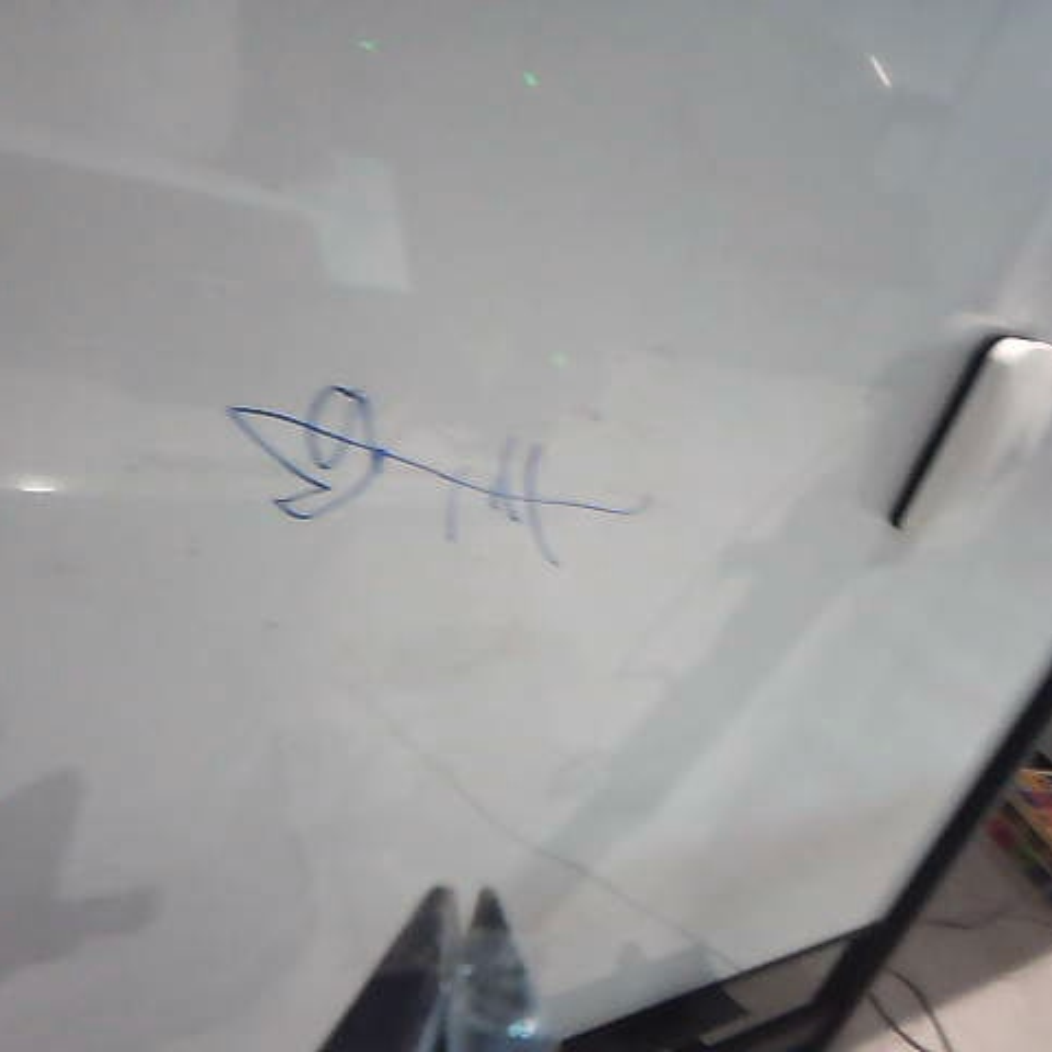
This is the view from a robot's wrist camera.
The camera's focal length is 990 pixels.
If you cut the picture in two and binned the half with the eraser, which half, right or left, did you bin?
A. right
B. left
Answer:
A.
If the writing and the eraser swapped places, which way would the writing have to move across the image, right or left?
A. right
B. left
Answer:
A.
